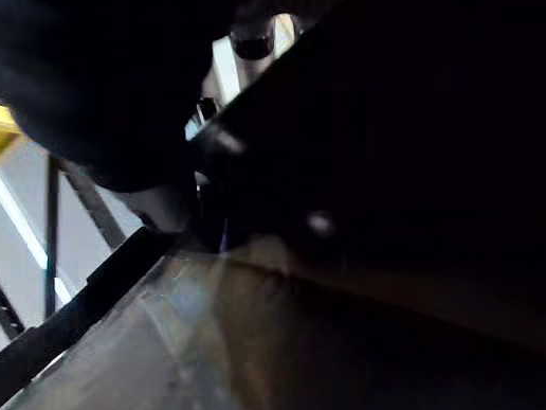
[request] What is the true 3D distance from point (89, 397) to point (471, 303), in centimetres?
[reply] 14.0 cm
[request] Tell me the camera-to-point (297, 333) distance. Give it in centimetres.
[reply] 11.2 cm
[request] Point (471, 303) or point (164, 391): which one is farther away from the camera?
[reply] point (164, 391)
